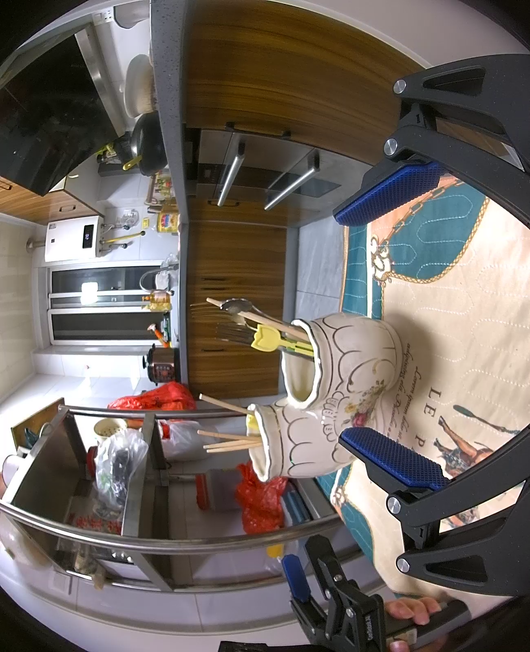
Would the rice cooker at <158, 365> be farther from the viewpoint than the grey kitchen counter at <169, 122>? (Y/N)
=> Y
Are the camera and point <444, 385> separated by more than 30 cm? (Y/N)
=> N
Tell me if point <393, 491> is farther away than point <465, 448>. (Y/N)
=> N
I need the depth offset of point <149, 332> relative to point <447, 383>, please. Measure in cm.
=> 190.3 cm
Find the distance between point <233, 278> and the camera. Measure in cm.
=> 154.6 cm
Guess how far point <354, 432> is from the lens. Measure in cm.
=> 10.0 cm
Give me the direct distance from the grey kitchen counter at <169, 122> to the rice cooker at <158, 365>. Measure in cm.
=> 155.1 cm
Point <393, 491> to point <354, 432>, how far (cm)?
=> 3.8 cm
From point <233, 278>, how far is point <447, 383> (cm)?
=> 147.3 cm
